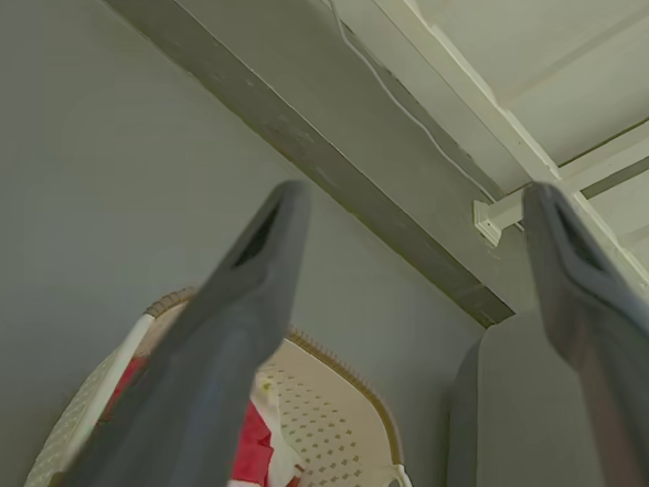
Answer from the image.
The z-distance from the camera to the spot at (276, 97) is 740 millimetres.
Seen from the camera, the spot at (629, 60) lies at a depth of 896 millimetres.
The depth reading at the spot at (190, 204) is 660 millimetres.
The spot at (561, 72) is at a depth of 757 millimetres.
